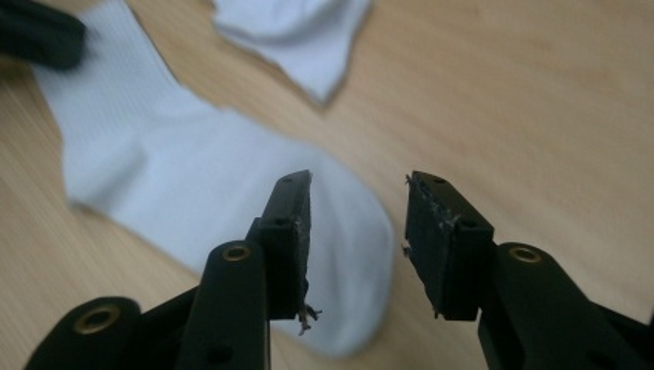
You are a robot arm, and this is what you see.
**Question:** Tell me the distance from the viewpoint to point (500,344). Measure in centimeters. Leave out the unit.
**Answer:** 6

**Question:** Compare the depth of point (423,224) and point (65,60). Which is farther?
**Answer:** point (65,60)

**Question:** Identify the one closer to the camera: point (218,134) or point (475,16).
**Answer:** point (218,134)

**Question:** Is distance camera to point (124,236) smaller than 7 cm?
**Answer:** No

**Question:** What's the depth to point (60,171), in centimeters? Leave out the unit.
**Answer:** 19

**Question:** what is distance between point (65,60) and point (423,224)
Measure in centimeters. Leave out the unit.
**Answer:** 24

